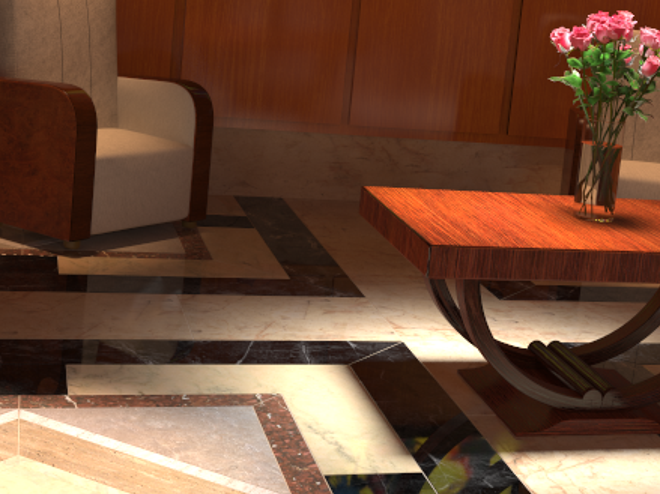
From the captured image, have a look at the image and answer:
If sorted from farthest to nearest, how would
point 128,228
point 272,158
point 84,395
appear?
point 272,158 → point 128,228 → point 84,395

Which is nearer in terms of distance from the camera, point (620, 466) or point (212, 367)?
point (620, 466)

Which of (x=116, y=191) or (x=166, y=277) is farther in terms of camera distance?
(x=116, y=191)

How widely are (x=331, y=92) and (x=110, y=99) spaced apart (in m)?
1.13

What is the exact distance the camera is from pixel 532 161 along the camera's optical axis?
21.6 ft

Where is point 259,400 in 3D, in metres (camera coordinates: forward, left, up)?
(3.66, 0.18, -0.41)

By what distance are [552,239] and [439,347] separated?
916 millimetres

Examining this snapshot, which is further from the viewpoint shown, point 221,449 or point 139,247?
point 139,247

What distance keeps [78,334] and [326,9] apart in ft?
8.37

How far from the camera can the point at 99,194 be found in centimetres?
507

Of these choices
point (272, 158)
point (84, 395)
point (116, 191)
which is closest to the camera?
point (84, 395)

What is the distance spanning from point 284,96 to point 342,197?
572 millimetres

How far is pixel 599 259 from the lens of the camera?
11.0 ft

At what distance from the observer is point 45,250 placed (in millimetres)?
5045

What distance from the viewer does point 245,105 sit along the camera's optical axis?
20.3 ft

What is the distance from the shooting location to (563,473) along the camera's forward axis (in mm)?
3301

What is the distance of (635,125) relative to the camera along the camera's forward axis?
6.00m

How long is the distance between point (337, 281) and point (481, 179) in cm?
182

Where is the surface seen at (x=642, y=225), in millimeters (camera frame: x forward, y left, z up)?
(3703, -882, 57)

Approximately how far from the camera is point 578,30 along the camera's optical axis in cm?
350

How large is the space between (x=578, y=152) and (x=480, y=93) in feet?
2.90

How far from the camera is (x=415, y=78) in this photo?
6.32 m

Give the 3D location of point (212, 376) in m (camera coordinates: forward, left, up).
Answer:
(3.82, 0.32, -0.36)
